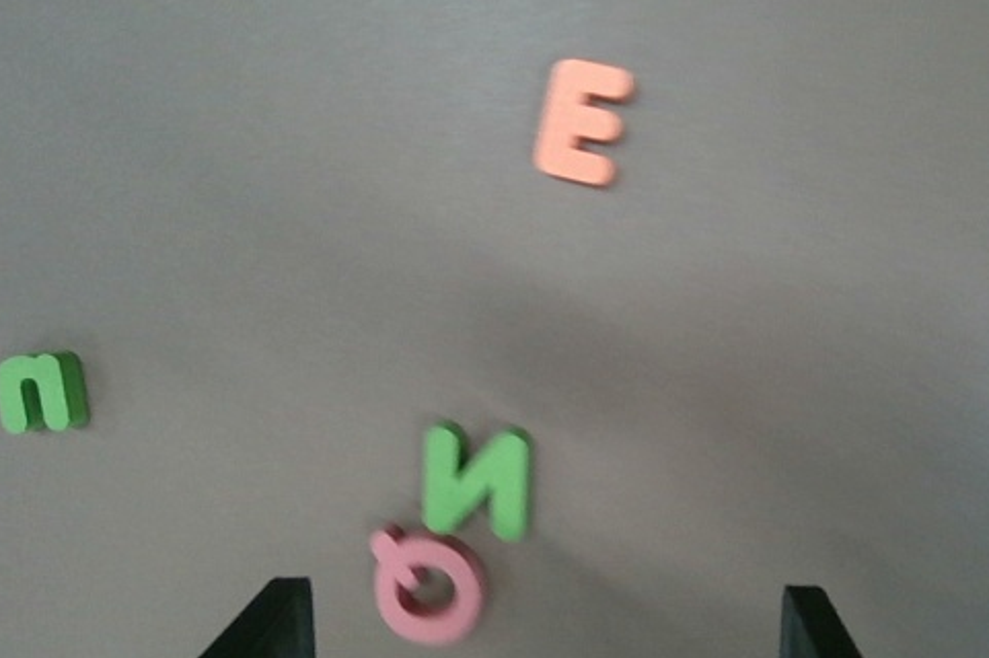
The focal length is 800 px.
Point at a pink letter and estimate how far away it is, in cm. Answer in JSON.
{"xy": [408, 554], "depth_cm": 23.6}
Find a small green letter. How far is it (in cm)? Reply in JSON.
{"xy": [38, 385], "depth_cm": 24.3}
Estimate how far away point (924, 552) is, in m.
0.227
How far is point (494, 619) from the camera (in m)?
0.244
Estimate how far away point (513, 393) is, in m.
0.234
